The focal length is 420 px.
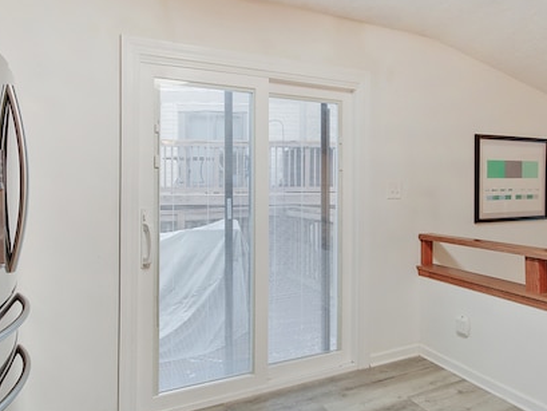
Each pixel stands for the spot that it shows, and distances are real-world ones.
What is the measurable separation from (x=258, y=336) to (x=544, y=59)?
2624 millimetres

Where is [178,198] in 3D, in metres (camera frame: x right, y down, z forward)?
(-0.50, -0.04, 2.33)

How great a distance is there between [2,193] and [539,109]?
3.56 metres

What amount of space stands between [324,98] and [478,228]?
1540 millimetres

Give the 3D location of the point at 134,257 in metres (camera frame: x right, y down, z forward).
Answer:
(-0.67, 0.25, 2.18)

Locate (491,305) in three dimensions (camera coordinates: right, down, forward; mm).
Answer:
(1267, 580, 2316)

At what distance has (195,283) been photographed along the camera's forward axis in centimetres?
240

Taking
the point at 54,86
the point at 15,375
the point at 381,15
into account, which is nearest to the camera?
the point at 15,375

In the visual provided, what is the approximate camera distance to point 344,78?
101 inches

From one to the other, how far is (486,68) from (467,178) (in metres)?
0.86

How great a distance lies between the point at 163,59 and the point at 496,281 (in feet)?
7.39

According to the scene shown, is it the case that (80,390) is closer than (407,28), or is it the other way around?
(80,390)

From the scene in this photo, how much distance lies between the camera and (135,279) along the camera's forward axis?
86.4 inches

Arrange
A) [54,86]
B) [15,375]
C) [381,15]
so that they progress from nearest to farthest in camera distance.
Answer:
[15,375] < [54,86] < [381,15]

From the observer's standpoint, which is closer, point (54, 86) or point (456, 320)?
point (54, 86)

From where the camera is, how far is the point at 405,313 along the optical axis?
284 centimetres

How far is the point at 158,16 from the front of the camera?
7.15 feet

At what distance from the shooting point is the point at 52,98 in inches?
80.1

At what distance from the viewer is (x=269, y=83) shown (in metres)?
2.45

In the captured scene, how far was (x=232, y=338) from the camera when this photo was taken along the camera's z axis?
247cm

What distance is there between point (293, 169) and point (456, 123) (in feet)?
4.26

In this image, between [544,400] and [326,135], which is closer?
[544,400]

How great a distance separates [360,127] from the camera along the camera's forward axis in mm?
2622
